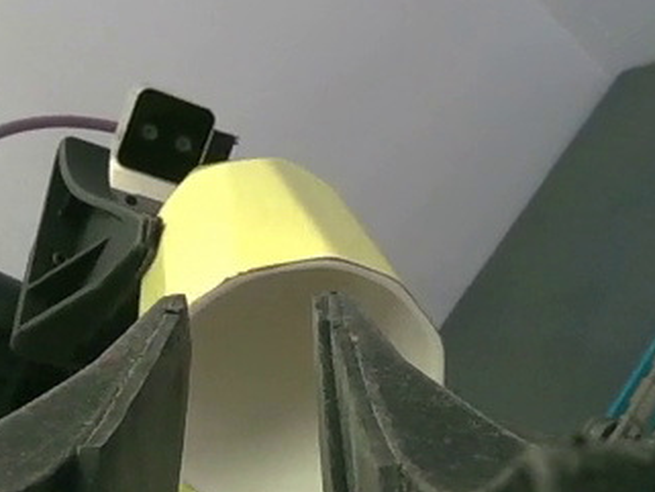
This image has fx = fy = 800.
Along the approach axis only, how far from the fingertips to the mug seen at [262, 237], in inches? 1.9
